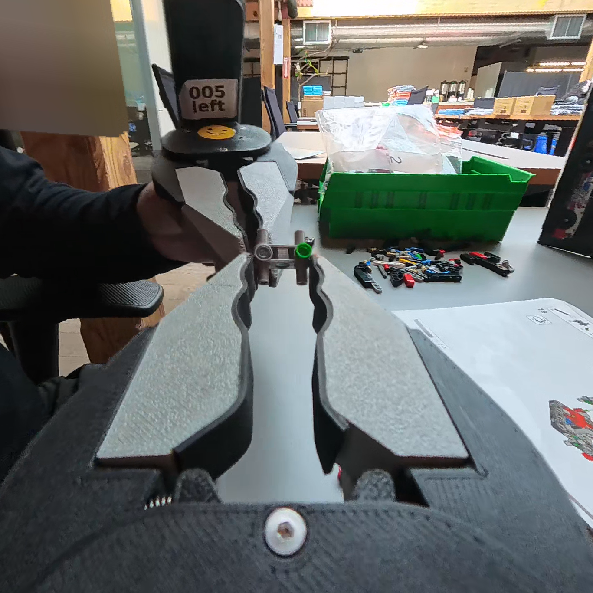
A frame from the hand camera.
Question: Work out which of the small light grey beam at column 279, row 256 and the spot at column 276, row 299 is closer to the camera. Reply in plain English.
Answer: In the comparison between the small light grey beam at column 279, row 256 and the spot at column 276, row 299, the closer to the camera is the small light grey beam at column 279, row 256.

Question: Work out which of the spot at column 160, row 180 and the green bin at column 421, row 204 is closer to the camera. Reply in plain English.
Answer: In the comparison between the spot at column 160, row 180 and the green bin at column 421, row 204, the closer to the camera is the spot at column 160, row 180.

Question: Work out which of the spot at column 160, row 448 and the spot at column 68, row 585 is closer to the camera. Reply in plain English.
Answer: In the comparison between the spot at column 160, row 448 and the spot at column 68, row 585, the closer to the camera is the spot at column 68, row 585.

